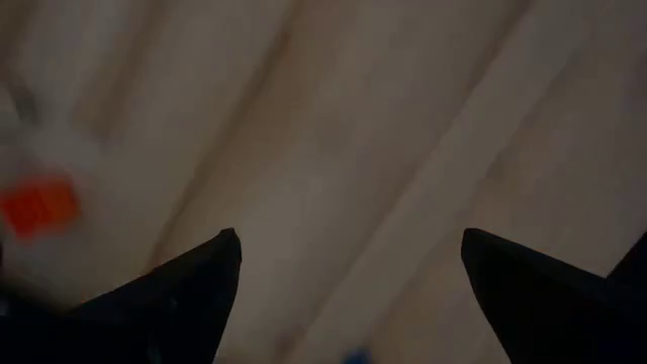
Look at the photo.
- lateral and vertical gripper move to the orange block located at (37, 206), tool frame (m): 0.205 to the left, then 0.033 down
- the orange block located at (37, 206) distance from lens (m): 0.218
